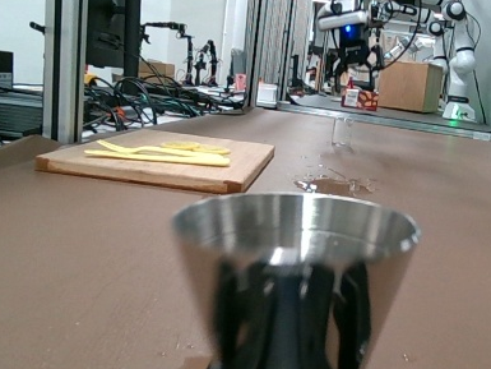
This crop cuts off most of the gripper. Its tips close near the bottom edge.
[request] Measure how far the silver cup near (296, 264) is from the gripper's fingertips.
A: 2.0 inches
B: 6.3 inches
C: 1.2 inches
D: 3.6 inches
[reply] D
